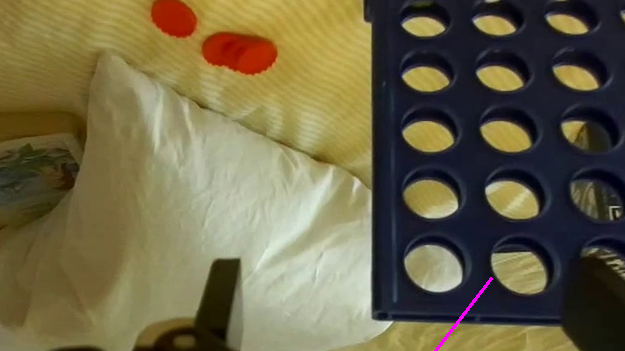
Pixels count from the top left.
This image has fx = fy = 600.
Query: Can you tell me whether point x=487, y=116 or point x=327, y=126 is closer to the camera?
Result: point x=487, y=116
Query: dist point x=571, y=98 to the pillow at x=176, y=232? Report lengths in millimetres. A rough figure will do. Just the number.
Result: 311
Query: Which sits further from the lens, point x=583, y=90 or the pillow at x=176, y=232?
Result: pillow at x=176, y=232
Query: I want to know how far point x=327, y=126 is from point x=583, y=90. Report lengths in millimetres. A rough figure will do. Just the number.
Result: 279
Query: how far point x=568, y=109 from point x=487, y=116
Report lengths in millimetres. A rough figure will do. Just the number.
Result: 35
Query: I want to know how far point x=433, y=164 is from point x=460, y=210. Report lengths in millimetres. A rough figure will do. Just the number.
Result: 24
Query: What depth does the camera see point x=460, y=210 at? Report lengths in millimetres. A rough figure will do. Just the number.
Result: 256
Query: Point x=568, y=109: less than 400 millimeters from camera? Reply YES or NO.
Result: YES
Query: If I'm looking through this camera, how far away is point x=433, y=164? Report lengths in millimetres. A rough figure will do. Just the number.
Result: 266
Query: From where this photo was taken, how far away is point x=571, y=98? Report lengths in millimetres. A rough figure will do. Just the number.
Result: 276
